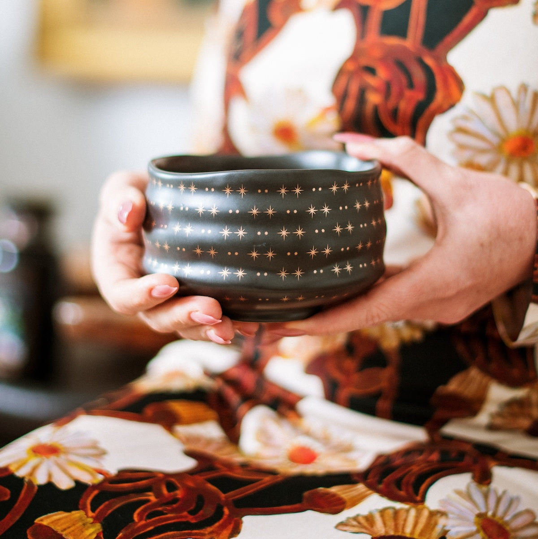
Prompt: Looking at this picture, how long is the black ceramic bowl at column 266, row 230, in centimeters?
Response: 12.3 centimeters

